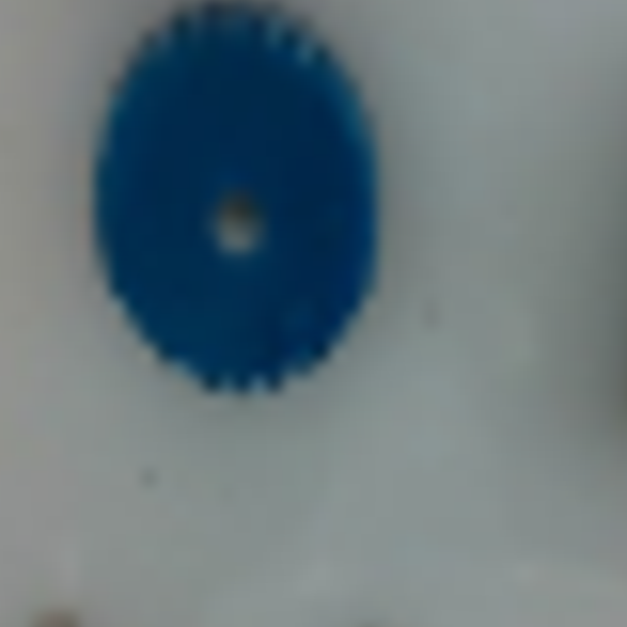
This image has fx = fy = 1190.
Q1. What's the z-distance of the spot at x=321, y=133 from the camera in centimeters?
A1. 24.6 centimetres

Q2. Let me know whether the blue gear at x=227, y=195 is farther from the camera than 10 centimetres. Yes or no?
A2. yes

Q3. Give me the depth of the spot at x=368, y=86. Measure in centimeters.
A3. 24.7 centimetres

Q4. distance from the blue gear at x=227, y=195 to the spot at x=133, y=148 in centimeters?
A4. 2.3 centimetres

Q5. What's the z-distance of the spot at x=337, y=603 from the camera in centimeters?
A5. 29.9 centimetres

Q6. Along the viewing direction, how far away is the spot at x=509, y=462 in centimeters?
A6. 27.7 centimetres

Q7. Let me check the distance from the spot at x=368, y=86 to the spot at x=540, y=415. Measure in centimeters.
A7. 8.6 centimetres

